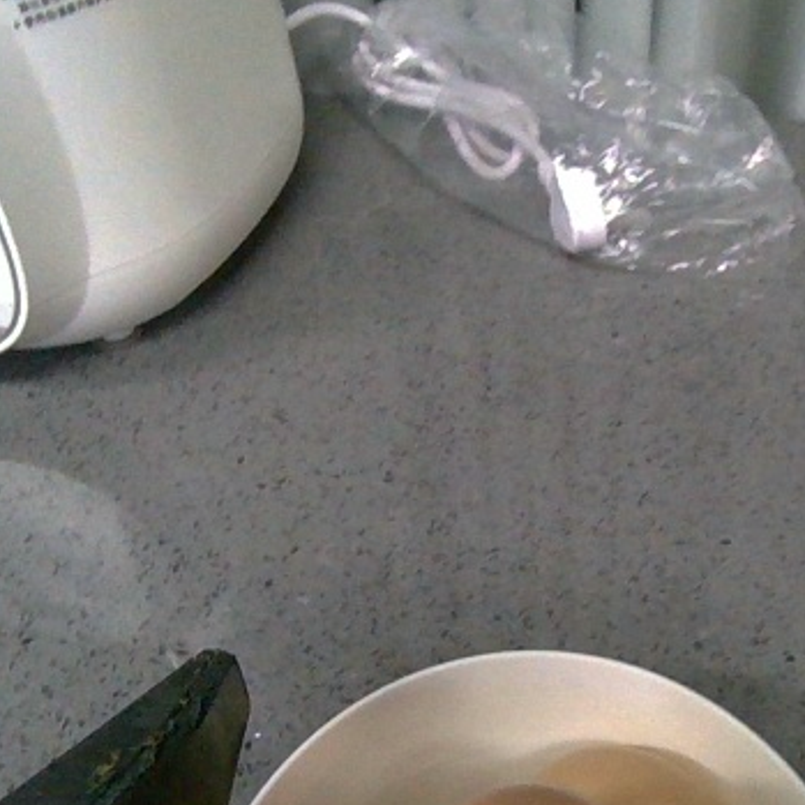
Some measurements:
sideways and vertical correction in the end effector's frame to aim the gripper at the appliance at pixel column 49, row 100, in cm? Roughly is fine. Left by 15 cm / up by 3 cm.
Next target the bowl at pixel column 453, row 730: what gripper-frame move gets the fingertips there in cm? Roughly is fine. Left by 2 cm / down by 8 cm / forward by 7 cm.
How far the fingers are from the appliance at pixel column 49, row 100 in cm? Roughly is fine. 26 cm.
